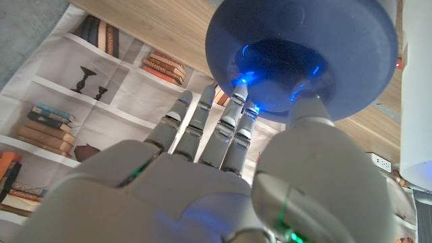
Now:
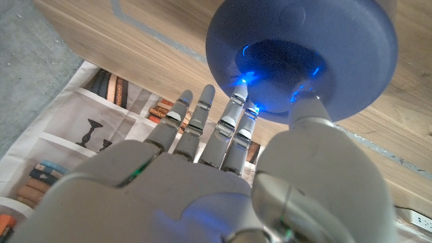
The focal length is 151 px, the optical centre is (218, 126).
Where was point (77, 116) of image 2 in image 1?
[68, 62]
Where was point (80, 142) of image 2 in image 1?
[75, 89]
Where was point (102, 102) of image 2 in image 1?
[93, 50]
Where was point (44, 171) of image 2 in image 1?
[41, 114]
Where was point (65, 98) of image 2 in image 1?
[53, 42]
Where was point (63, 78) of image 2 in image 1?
[49, 23]
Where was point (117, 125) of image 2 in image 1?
[111, 73]
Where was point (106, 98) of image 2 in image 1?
[97, 46]
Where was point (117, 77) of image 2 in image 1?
[107, 25]
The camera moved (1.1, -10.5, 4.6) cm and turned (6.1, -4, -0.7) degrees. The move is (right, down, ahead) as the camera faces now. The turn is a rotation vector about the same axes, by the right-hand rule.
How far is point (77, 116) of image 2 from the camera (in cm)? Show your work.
Same point in image 1: (68, 62)
Lens distortion: small, but non-square pixels can throw off triangulation
Depth by eye ≈ 46.7 cm
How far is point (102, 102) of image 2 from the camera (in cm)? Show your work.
Same point in image 1: (93, 50)
Lens distortion: small, but non-square pixels can throw off triangulation
Depth by eye ≈ 49.2 cm
